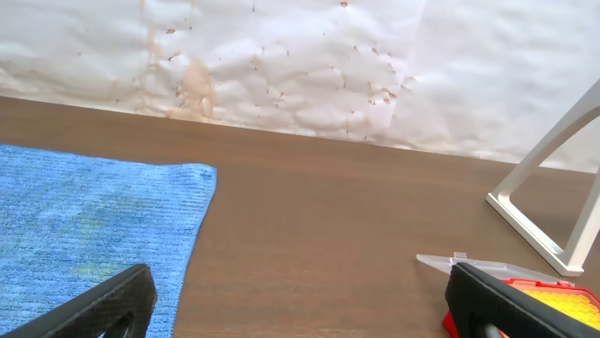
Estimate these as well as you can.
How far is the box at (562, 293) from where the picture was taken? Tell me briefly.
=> Maybe 10.7 inches.
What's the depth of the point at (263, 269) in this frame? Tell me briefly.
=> 12.4 inches from the camera.
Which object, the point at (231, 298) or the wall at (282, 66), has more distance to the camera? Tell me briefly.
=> The wall at (282, 66).
